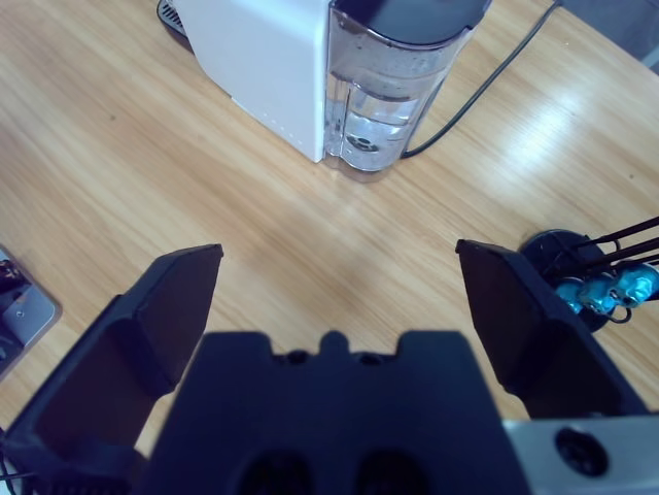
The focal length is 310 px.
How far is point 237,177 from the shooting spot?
0.324 m

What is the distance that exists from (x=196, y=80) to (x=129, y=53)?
9.1 centimetres

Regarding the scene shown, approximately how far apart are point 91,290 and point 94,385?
288mm

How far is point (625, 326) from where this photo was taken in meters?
0.314

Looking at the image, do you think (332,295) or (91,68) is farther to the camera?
(91,68)

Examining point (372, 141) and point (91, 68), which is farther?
point (91, 68)

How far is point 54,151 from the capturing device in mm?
317

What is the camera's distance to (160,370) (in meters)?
0.081

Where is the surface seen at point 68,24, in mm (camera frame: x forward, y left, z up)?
(355, 331, 292)

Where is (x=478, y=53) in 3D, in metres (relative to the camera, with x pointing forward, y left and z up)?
(0.383, -0.178, 0.264)

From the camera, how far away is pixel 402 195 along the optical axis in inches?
13.06

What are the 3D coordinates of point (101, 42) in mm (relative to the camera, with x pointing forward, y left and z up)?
(351, 280, 260)

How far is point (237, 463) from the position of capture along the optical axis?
40mm

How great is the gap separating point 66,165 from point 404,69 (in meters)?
0.349

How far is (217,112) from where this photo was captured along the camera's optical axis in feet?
1.115

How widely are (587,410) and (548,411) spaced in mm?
13

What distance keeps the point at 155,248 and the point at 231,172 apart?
10.7 centimetres

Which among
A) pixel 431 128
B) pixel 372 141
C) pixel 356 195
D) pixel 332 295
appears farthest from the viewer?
pixel 431 128

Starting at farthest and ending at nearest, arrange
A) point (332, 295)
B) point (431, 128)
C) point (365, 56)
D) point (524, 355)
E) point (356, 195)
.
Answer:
point (431, 128) > point (356, 195) > point (332, 295) > point (365, 56) > point (524, 355)

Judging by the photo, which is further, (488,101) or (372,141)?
(488,101)

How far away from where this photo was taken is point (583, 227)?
33.7 centimetres

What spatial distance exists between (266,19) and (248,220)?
16.9 cm

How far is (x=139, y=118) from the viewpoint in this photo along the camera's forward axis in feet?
1.089
